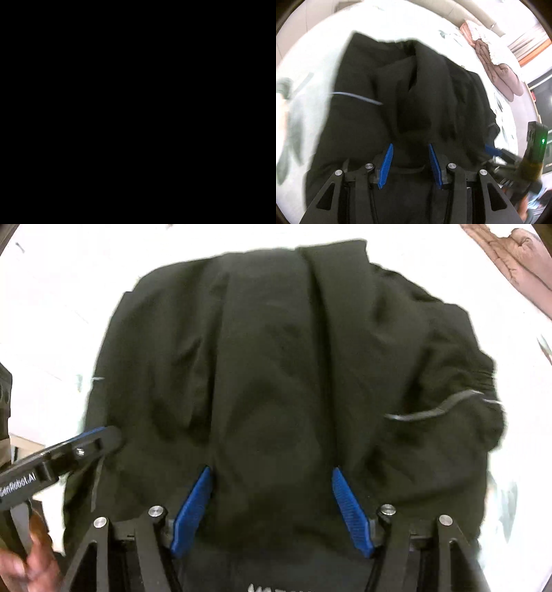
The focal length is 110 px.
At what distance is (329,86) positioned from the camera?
157 mm

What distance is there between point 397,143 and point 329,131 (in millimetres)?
102

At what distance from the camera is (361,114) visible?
14.2 centimetres

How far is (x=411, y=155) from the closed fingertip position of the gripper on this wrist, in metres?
0.024

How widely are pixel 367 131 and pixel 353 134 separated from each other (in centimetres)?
2.1

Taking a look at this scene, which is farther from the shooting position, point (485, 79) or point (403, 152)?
point (485, 79)

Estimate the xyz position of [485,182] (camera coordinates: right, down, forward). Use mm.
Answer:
(50, 44, 49)

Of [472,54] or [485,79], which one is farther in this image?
[472,54]

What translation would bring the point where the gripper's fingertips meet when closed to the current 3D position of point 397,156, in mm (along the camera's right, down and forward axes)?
(-21, 20, 11)

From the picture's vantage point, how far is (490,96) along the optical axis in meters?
0.484

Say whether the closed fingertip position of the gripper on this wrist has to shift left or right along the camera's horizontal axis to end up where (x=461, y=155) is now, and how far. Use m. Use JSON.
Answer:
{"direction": "right", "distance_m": 0.086}

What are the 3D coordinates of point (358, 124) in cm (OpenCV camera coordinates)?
(-7.5, 0.9, 13.5)

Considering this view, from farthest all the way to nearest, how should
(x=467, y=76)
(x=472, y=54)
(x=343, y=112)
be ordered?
(x=472, y=54), (x=467, y=76), (x=343, y=112)

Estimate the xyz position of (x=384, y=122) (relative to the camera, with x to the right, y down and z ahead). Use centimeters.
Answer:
(-4.1, 0.7, 15.1)

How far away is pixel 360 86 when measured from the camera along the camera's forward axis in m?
0.152

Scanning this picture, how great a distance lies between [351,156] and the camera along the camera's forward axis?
4.59 inches

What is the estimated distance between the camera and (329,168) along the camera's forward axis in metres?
0.097

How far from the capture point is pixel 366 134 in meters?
0.135

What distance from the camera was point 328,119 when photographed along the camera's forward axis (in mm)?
123

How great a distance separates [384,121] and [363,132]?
0.036 m

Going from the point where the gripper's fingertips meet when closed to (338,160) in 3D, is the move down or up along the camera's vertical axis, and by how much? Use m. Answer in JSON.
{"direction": "down", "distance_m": 0.021}

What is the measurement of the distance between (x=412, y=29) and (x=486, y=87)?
0.503m

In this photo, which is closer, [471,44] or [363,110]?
[363,110]

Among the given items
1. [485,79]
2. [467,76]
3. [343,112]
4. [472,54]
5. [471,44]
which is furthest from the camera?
[471,44]

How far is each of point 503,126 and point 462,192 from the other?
0.671 m

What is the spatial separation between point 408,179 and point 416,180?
0.012m

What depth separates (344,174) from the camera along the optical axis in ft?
0.197
